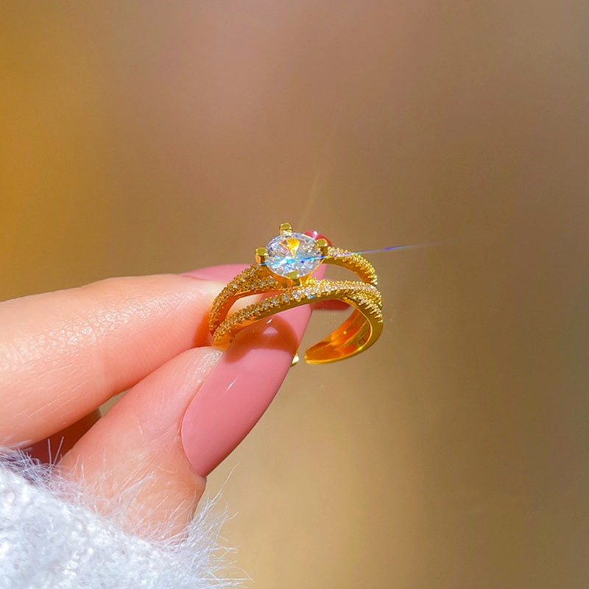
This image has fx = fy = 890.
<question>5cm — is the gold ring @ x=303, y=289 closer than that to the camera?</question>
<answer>No</answer>
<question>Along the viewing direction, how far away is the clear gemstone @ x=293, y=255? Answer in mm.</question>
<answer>About 105mm.</answer>
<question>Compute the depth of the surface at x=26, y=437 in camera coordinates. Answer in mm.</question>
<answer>About 100mm from the camera.</answer>
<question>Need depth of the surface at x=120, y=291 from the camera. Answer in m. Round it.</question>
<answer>That's 0.11m.</answer>
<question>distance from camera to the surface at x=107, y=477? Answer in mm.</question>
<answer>Roughly 99mm from the viewpoint.</answer>
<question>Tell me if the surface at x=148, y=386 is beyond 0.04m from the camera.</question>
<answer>Yes</answer>
